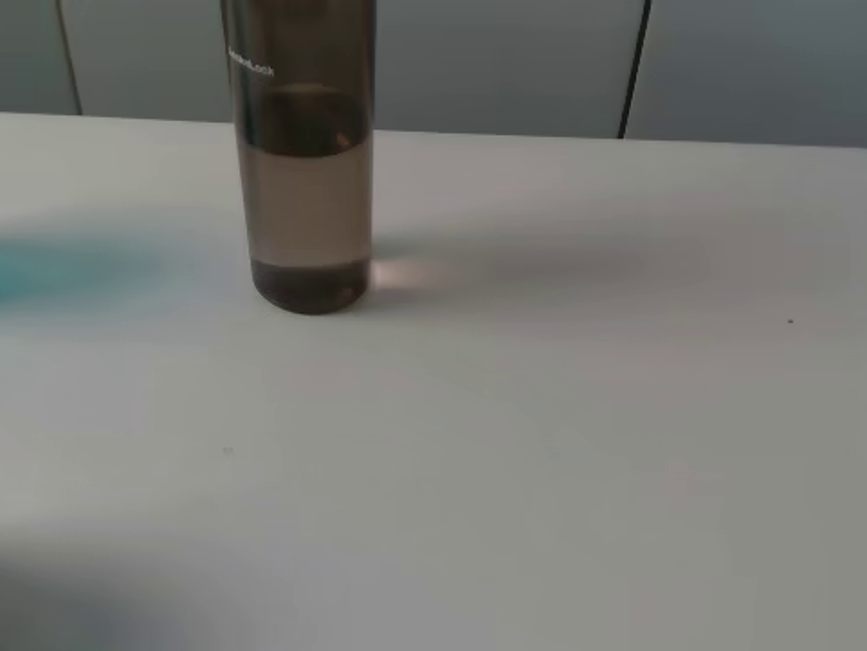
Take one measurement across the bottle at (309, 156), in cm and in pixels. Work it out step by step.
Physical size ≈ 6.0 cm
Edges: (238, 156), (372, 156)
Apparent size = 372 − 238 = 134 px
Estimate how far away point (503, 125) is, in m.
0.783
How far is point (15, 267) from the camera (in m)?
0.564
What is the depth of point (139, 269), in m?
0.566
